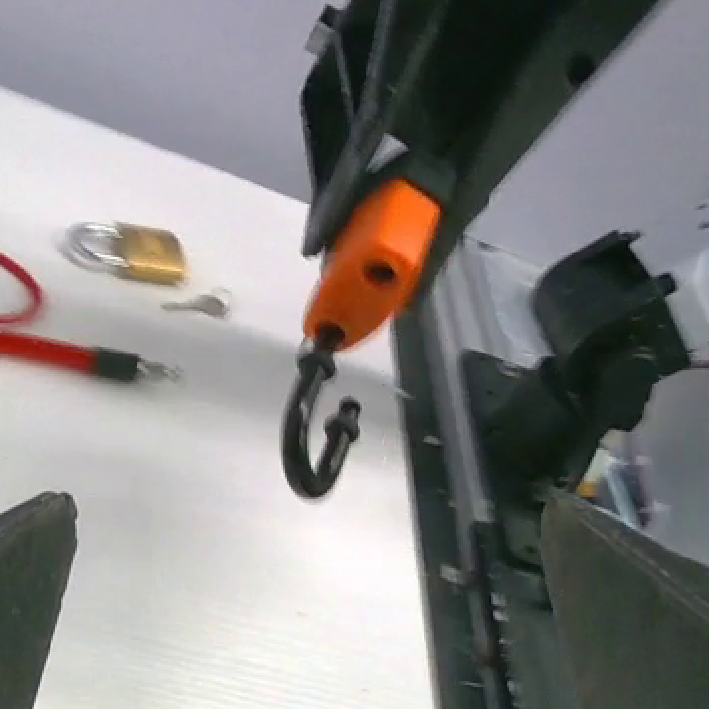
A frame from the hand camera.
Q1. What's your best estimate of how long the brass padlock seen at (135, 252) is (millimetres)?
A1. 75 millimetres

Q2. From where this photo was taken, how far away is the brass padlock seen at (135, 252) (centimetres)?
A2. 49.0 centimetres

